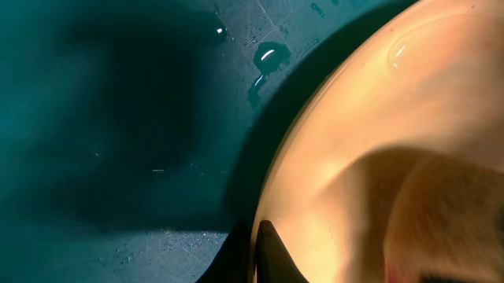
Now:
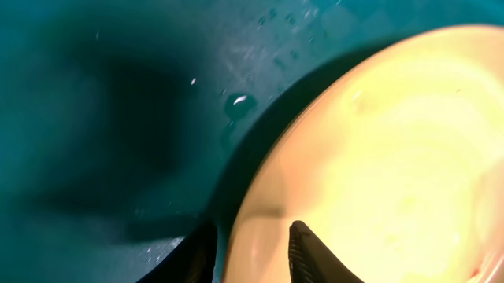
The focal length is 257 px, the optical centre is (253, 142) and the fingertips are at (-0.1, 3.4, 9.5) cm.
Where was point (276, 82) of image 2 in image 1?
[313, 30]
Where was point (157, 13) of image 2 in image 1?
out of view
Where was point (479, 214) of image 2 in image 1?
out of view
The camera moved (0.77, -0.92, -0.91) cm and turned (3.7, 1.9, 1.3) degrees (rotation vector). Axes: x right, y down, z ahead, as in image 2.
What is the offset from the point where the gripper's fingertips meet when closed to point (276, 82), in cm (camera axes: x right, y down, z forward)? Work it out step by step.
Same point in image 1: (313, 30)
Lens distortion: small
With the camera's turn undone = (313, 30) rotated by (-3.7, -1.9, -1.3) degrees = (300, 49)
Disparity in y = 49 - 82 = -33 px
Pixels from centre = 49 - 142 = -93 px
Depth = (focal length · move down - pixels from centre · move ahead) / disparity = (257 · (-0.92) - (-93) · (-0.91)) / (-33) = (-236.44 - 84.63) / (-33) = -321.07 / (-33) = 9.7 cm
Right of the camera = (x - centre x) · depth / focal length = (276 - 253) · 9.7 / 257 = 0.9 cm
Down from the camera = (y - centre y) · depth / focal length = (82 - 142) · 9.7 / 257 = -2.3 cm
Offset = (right, down, depth) - fingertips = (0.9, -2.3, 9.7) - (-0.1, 3.4, 9.5) = (1.0, -5.7, 0.2) cm
Between the fingers? no
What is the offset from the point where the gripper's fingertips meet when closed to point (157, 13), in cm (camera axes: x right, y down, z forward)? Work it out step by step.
Same point in image 1: out of view, so can't triangulate
Estimated depth ≈ 8.2 cm
Right of the camera = (x - centre x) · depth / focal length = (157 - 253) · 8.2 / 257 = -3.1 cm
Down from the camera = (y - centre y) · depth / focal length = (13 - 142) · 8.2 / 257 = -4.1 cm
Offset = (right, down, depth) - fingertips = (-3.1, -4.1, 8.2) - (-0.1, 3.4, 9.5) = (-3.0, -7.5, -1.3) cm
Between the fingers? no
